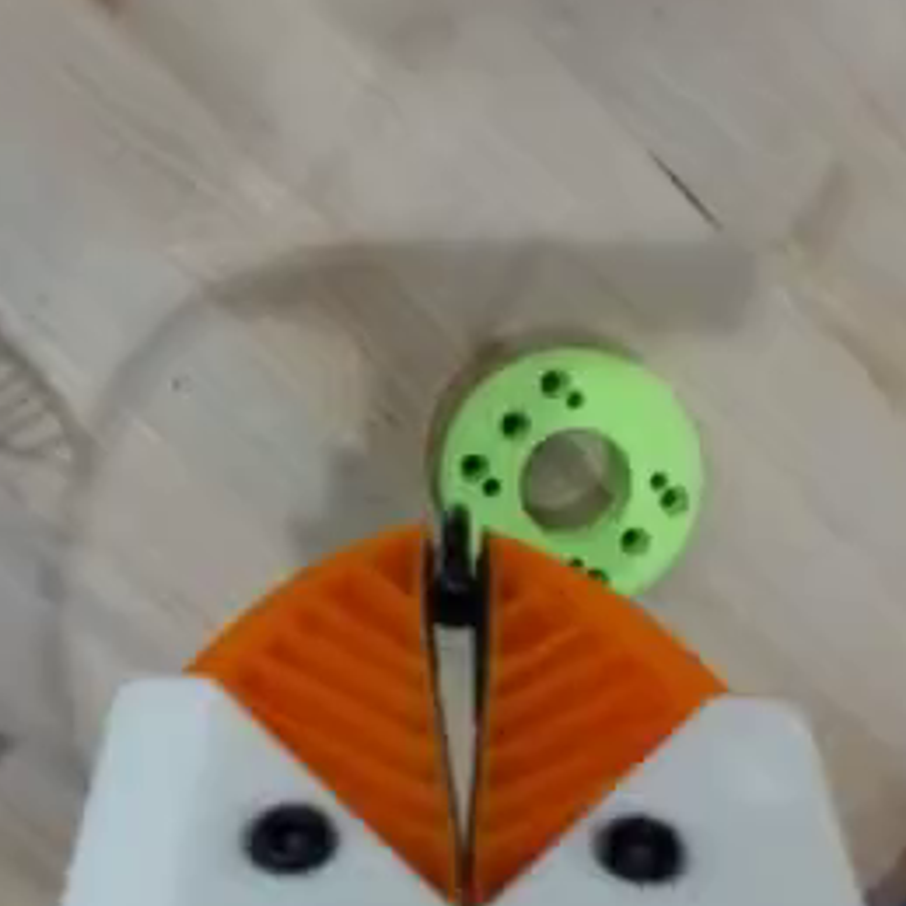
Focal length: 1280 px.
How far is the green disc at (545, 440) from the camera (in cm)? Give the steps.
True size ≈ 8.7 cm
Edge pixels: (463, 404), (697, 506)
Apparent size = sqrt((697 - 463)^2 + (506 - 404)^2) = 255 px
Depth = focal length * true size / apparent size = 1280 * 8.7 / 255 = 43.7 cm
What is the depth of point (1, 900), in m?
0.452
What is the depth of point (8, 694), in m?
0.441
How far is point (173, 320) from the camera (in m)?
0.426
